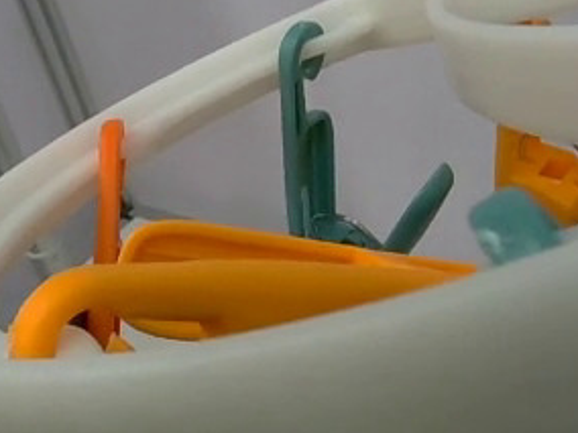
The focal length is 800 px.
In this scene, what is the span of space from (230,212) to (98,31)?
0.24 meters

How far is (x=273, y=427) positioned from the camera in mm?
64

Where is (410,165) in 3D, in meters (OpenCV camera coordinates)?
(0.102, -0.044, 0.706)

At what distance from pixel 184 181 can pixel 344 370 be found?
2.810ft

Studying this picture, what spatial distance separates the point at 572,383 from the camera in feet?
0.21

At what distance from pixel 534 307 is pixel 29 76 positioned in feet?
2.88

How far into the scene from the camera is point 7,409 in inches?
2.74

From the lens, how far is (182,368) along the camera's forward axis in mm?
65

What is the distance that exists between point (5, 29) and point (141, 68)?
0.16 metres

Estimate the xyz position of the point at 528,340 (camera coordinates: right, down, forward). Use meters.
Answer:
(0.018, 0.009, 0.064)

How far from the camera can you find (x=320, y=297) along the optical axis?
0.298 feet

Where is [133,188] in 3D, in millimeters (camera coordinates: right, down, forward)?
(-195, -35, 979)

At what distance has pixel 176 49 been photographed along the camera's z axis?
78.3 cm

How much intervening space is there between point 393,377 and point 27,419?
3.2cm

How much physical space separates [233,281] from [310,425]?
0.099ft

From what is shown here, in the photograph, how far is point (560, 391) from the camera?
2.52 inches

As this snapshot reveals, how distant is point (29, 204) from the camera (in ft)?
0.40

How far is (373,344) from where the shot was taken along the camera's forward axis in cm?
6.4
